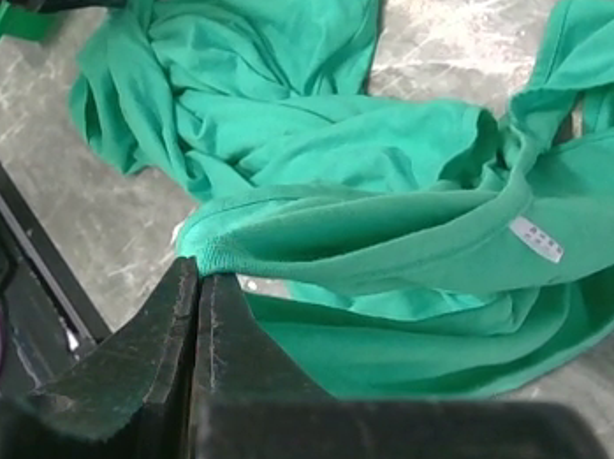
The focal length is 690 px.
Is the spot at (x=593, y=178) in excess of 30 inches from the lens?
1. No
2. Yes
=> 1. No
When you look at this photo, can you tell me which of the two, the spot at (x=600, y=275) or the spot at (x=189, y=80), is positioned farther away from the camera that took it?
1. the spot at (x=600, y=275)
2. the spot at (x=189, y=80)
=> 2. the spot at (x=189, y=80)
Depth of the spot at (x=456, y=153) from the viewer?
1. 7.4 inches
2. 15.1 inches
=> 2. 15.1 inches
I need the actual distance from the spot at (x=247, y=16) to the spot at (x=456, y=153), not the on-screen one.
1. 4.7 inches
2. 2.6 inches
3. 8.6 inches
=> 3. 8.6 inches
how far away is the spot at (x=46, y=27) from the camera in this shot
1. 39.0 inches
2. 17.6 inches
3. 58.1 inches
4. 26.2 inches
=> 4. 26.2 inches
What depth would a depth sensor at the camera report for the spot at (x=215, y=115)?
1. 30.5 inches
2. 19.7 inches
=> 2. 19.7 inches
